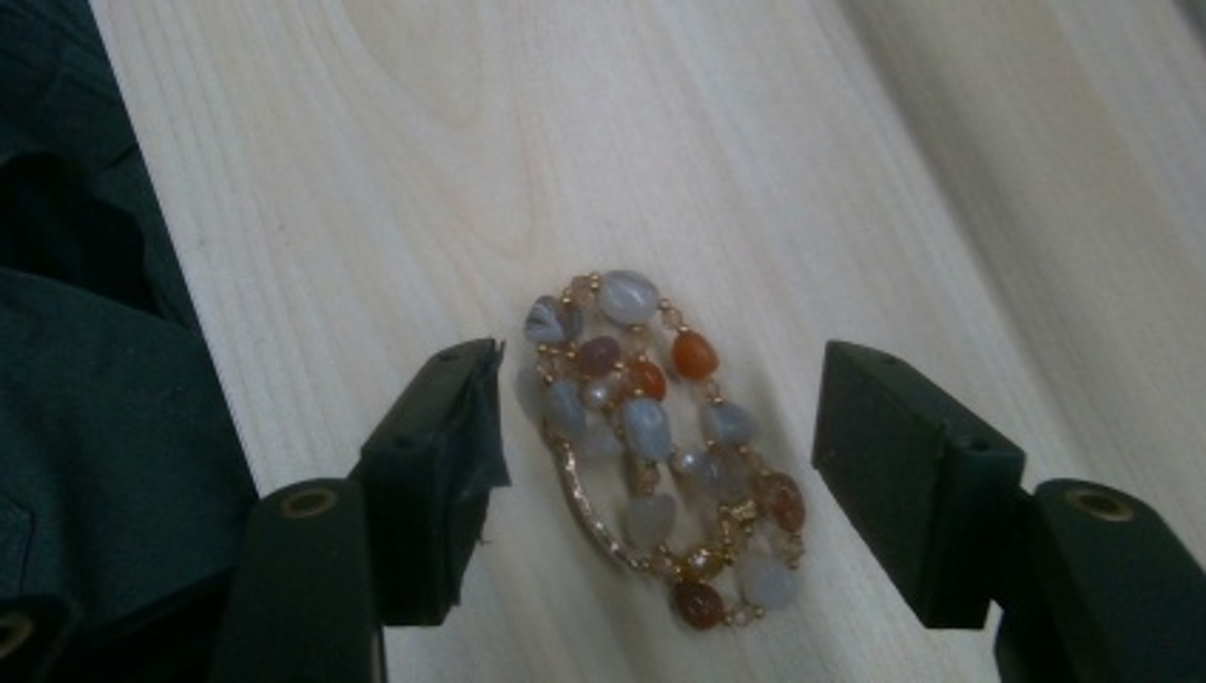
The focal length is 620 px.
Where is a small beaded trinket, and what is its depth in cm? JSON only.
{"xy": [604, 382], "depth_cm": 11.2}
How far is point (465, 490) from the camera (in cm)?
7.6
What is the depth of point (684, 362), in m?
0.116
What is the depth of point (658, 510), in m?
0.116
